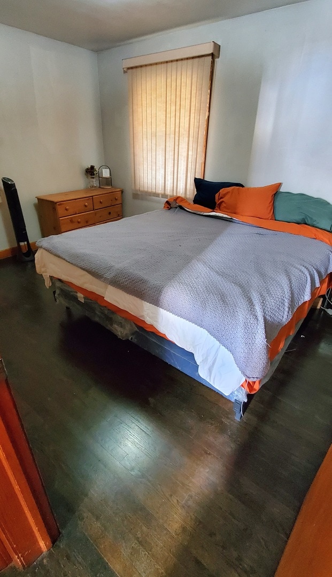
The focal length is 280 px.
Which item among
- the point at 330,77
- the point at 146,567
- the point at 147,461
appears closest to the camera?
the point at 146,567

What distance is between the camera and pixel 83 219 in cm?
350

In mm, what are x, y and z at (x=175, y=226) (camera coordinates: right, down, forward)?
(81, -520, 2377)

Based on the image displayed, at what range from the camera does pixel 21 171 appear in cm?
323

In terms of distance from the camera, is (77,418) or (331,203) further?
(331,203)

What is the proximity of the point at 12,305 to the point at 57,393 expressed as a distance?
46.4 inches

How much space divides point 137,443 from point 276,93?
2.92 m

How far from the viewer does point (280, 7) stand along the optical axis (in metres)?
2.26

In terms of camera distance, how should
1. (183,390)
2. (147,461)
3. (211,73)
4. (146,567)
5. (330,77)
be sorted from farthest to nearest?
(211,73), (330,77), (183,390), (147,461), (146,567)

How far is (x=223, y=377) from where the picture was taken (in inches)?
49.1

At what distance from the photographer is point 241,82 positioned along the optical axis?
103 inches

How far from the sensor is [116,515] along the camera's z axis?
1.08 metres

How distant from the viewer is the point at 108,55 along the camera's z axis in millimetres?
3395

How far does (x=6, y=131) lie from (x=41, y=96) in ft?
1.95

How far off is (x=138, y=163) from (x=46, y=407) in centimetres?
306

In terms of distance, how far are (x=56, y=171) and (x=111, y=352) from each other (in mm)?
2701

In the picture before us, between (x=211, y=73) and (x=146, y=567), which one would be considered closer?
(x=146, y=567)

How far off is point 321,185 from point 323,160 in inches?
7.8

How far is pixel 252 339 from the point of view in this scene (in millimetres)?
1146

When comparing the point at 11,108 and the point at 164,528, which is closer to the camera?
the point at 164,528

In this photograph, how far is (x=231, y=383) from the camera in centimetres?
123

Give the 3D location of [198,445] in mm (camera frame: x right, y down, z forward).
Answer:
(151, 743, 1331)

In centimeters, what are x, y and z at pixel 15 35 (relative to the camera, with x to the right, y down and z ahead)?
(-148, -249, 277)
